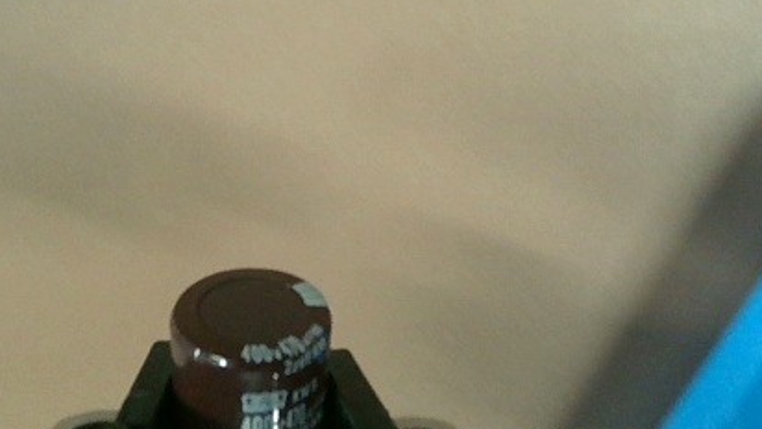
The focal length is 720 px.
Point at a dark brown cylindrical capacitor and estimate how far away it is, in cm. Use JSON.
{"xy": [250, 328], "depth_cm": 12.8}
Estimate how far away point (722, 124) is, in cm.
22.5
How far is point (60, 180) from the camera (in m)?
0.267
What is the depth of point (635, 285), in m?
0.243
